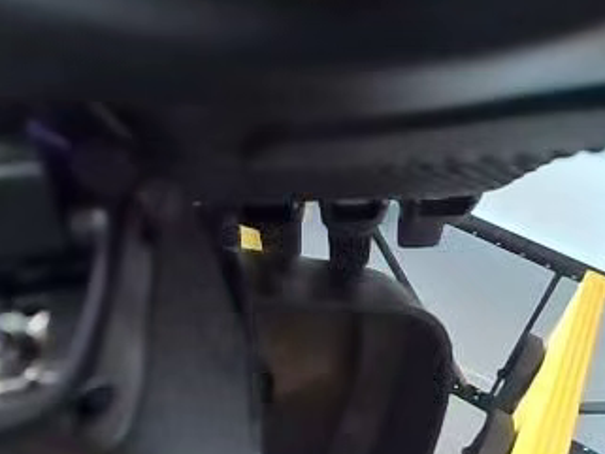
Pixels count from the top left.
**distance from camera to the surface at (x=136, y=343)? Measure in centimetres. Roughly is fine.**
6 centimeters

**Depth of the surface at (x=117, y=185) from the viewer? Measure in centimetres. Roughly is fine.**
6 centimeters

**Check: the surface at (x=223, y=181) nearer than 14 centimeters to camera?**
yes

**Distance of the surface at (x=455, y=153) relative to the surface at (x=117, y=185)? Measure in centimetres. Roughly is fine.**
4 centimeters

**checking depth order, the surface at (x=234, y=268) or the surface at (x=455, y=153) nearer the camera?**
the surface at (x=455, y=153)

